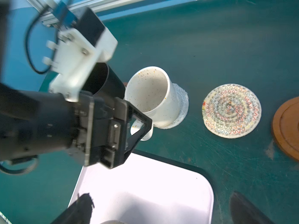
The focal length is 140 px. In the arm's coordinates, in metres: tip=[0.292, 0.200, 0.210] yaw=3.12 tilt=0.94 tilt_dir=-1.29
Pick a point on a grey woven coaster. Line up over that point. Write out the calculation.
Grey woven coaster: at (183, 104)
Going straight down, the gripper lands at: (196, 191)
Gap right in the image: about -0.009 m
Gap up in the image: about 0.167 m
Image right, in the arm's axes = (cos(yaw), sin(yaw)) = (cos(3.12), sin(3.12)) = (-1.000, 0.022)
Image up, in the arm's axes = (-sin(yaw), cos(yaw)) = (-0.022, -1.000)
Move = gap right * image right + gap up * image up = -0.009 * (-1.000, 0.022) + 0.167 * (-0.022, -1.000) = (0.005, -0.167) m
Target = tip + move = (0.292, 0.200) + (0.005, -0.167) = (0.297, 0.033) m
Distance to move = sqrt(0.005^2 + (-0.167)^2) = 0.167 m
Lined up before moving (within 0.02 m)? 0.167 >= 0.02, so no
